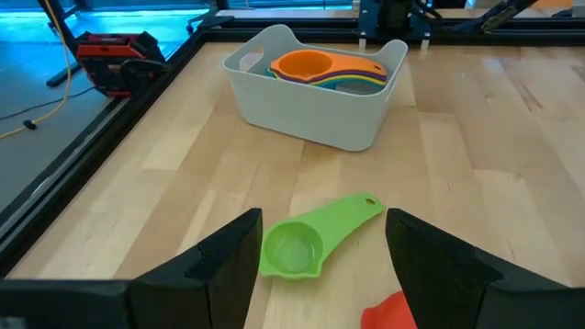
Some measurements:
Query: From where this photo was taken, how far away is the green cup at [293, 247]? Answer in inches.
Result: 10.1 inches
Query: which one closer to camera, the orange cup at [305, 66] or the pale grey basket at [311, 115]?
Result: the pale grey basket
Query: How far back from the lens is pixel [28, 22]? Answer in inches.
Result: 128.7 inches
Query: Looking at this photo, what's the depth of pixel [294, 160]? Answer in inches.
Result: 13.6 inches
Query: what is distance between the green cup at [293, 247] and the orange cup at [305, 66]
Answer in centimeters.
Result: 23.5 centimeters
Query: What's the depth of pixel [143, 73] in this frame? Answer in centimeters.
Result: 47.4 centimeters
